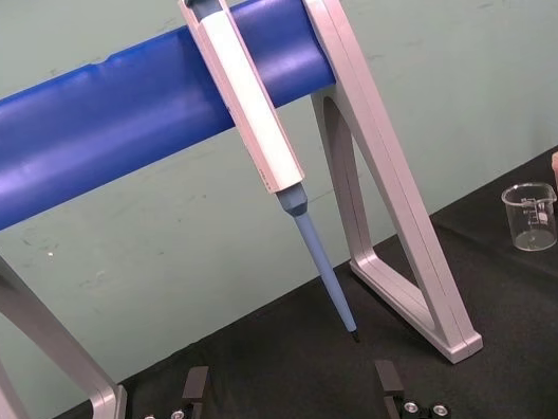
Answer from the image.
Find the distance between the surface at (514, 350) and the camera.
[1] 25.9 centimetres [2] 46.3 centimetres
[1]
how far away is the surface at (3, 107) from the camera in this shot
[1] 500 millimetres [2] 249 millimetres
[2]
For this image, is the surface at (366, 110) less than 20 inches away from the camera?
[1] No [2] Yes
[2]
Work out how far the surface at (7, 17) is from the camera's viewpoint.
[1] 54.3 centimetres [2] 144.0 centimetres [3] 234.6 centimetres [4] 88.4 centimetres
[1]
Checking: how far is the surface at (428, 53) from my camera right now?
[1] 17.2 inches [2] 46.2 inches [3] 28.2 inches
[3]
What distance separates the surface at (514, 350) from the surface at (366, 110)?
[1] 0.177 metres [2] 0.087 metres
[1]
